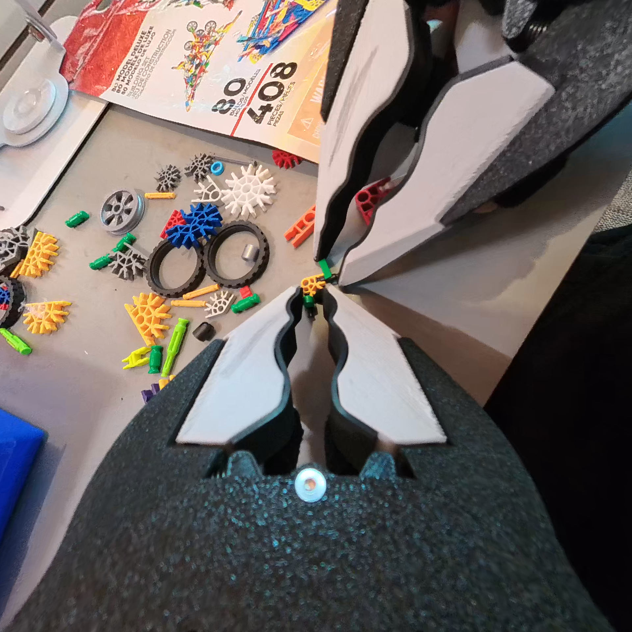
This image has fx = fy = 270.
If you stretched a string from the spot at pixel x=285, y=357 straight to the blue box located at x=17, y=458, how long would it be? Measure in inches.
7.5

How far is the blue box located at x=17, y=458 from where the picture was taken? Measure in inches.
6.3

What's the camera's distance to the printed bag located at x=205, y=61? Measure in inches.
8.4

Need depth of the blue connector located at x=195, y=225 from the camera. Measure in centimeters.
17.3

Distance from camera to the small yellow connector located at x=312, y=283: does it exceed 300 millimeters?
no

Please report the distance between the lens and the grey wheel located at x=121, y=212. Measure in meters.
0.201

